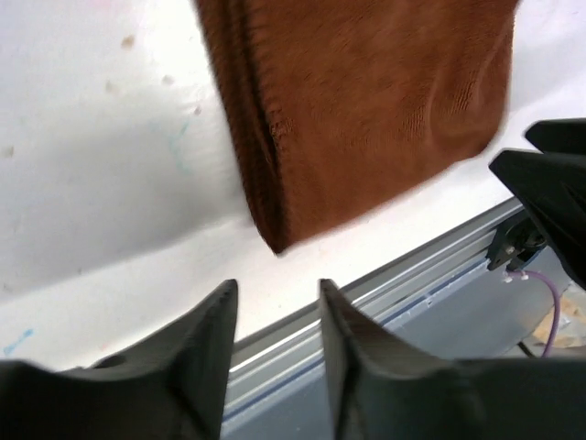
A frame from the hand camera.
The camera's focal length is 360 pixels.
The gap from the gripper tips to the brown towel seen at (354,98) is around 8.7 centimeters.
